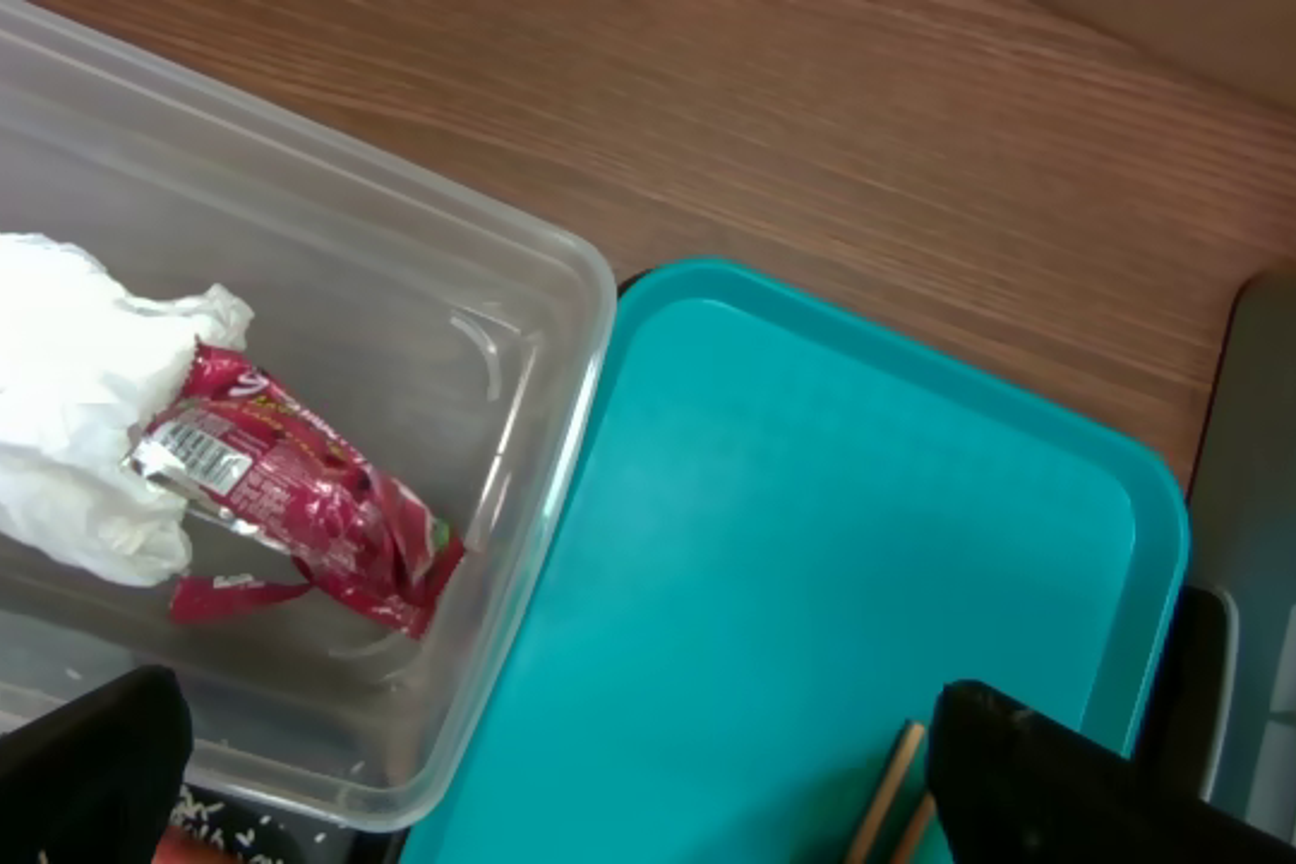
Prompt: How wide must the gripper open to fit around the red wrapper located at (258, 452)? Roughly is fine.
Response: Around 4 centimeters, I'd say.

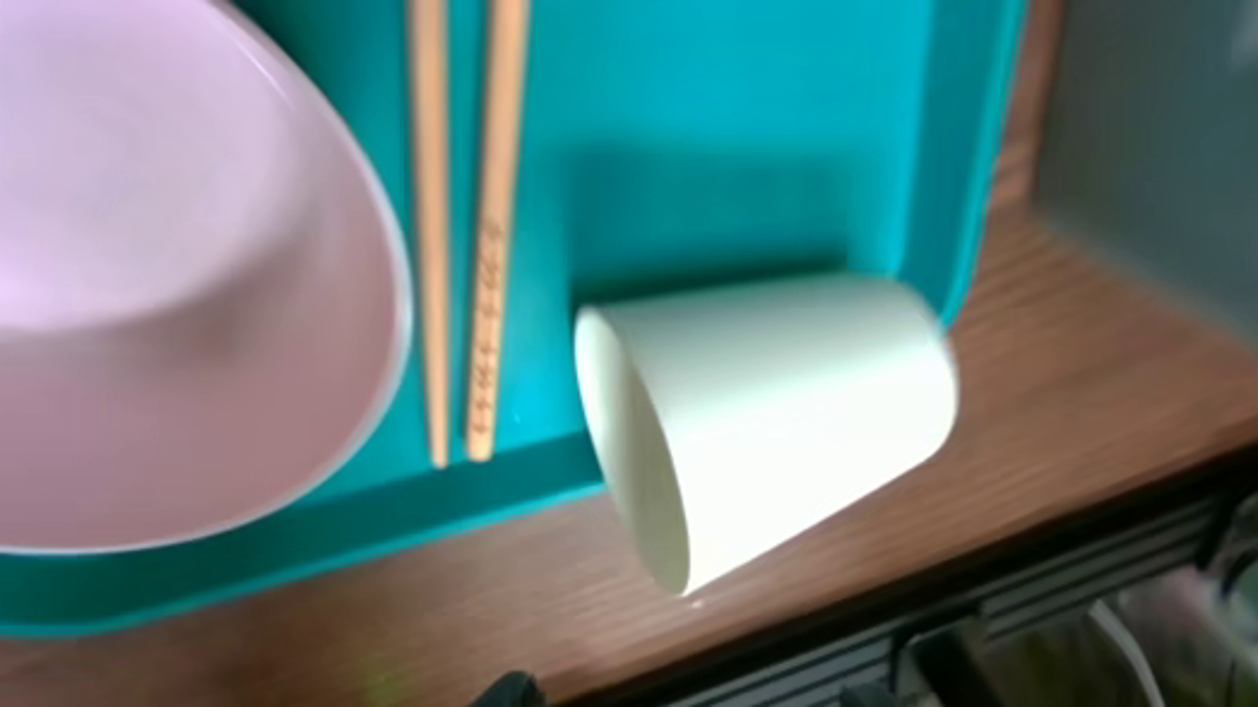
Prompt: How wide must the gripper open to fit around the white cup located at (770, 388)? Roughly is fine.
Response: Around 6 centimeters, I'd say.

